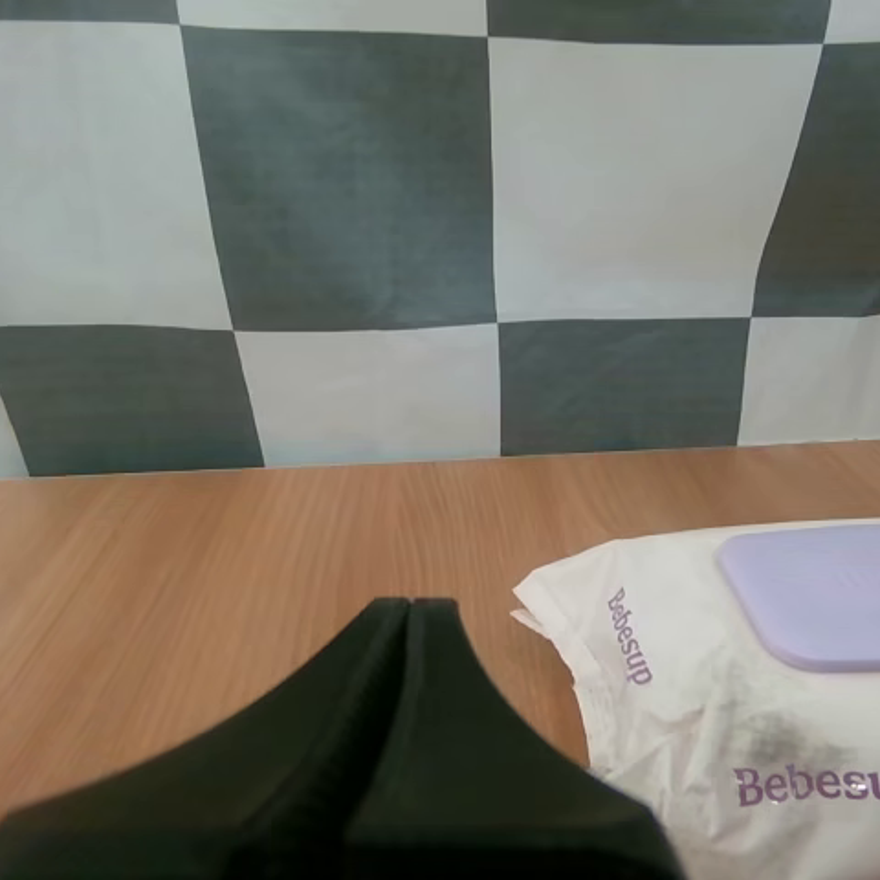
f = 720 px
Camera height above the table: 0.23 m
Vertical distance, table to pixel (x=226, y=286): 0.11 m
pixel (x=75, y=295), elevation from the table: 0.11 m
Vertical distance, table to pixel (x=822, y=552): 0.08 m
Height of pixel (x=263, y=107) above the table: 0.21 m
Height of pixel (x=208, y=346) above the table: 0.08 m
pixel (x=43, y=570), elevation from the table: 0.00 m
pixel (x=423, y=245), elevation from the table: 0.13 m
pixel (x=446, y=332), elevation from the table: 0.08 m
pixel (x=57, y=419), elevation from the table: 0.03 m
